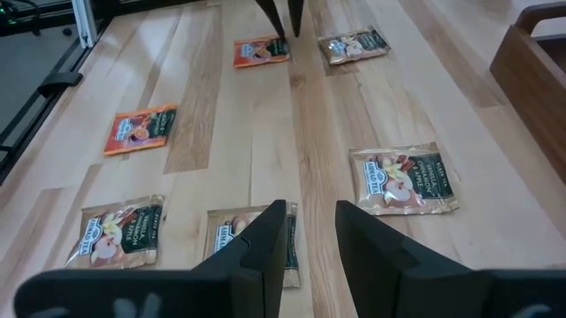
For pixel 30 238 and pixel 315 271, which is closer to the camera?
pixel 315 271

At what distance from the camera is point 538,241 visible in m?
0.20

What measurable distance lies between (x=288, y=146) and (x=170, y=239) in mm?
134

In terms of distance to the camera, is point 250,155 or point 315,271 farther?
point 250,155

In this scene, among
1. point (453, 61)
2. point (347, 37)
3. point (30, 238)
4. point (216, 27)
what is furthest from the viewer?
point (216, 27)

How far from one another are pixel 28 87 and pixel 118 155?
253mm

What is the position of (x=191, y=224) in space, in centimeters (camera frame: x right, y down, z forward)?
(-7.8, 5.4, 24.1)

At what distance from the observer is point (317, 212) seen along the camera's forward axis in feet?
0.76

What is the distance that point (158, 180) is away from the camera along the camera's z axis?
0.28 m

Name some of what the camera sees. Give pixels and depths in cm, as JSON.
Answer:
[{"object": "pale sachet", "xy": [402, 179], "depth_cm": 23.5}]

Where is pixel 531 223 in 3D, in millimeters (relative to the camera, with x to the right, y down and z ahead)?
(177, 45, 203)

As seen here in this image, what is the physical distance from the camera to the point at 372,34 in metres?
0.37

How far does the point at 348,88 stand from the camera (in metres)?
0.32

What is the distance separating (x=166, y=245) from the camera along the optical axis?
0.23 m

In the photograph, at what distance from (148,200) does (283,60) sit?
0.770 ft

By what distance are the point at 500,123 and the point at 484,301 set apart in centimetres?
28.7

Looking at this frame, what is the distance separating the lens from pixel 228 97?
1.118 ft

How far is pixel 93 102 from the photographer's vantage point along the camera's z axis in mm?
376
